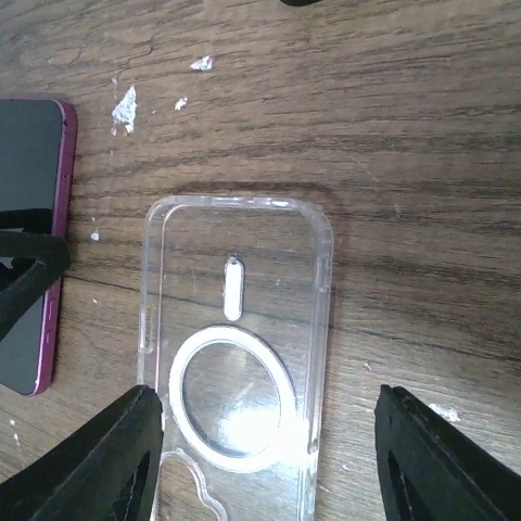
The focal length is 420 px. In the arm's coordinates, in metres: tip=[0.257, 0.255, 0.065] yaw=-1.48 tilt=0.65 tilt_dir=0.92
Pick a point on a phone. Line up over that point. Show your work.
Phone: pixel (26, 136)
Spot straight below the gripper: (345, 361)
Offset right in the picture ≈ -0.156 m
Offset up in the picture ≈ 0.094 m
Picture right, in the arm's axes = (cos(yaw), sin(yaw)) = (cos(-1.48), sin(-1.48)) = (0.091, -0.996)
Picture up, in the arm's axes = (-sin(yaw), cos(yaw)) = (0.996, 0.091)
Move = offset right * picture right + offset up * picture up = -0.156 * (0.091, -0.996) + 0.094 * (0.996, 0.091) = (0.079, 0.164) m
Goal = tip + move = (0.257, 0.255) + (0.079, 0.164) = (0.336, 0.419) m
Distance to move = sqrt(0.079^2 + 0.164^2) = 0.182 m
Lined up before the move (within 0.02 m)? 0.182 >= 0.02, so no
